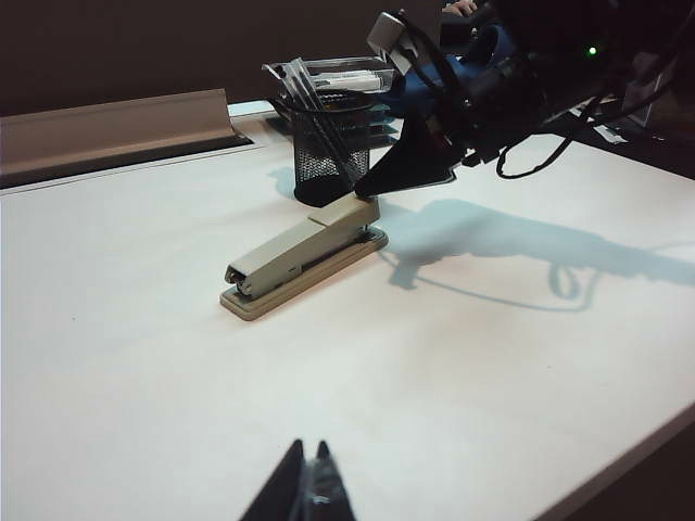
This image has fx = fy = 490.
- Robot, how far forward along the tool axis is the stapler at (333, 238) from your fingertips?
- 293 millimeters
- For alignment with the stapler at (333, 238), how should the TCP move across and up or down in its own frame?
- left 12 millimeters, then down 97 millimeters
